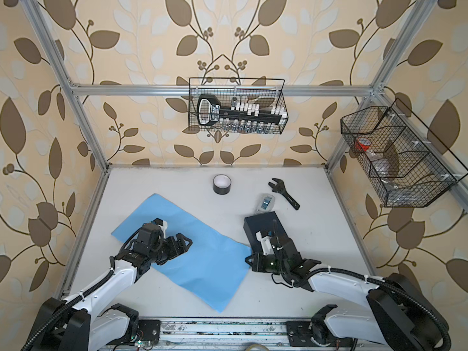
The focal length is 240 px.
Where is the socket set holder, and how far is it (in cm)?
(241, 117), 85.8 cm
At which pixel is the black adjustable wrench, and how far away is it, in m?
(279, 187), 1.127 m
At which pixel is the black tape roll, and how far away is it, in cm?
(221, 183), 114.5 cm
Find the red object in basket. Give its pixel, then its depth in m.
(361, 145), 0.814 m
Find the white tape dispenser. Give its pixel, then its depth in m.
(266, 203), 1.021 m
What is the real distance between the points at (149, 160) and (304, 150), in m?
0.80
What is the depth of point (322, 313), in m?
0.67
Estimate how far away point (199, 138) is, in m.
1.13
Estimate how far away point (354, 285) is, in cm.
50.6
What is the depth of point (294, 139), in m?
1.13
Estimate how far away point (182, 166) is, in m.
1.23
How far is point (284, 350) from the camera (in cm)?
72.7
